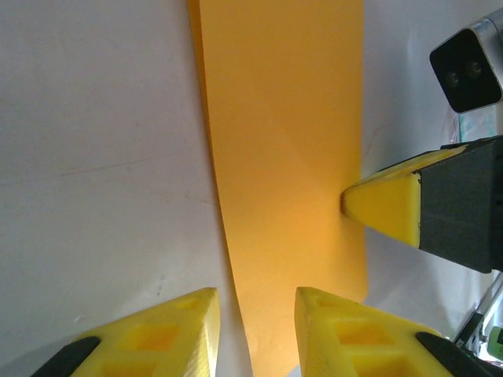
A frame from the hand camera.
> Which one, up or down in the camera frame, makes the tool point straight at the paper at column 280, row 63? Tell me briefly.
Up, in the camera frame.
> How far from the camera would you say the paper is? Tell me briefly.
Depth: 5.0 inches.
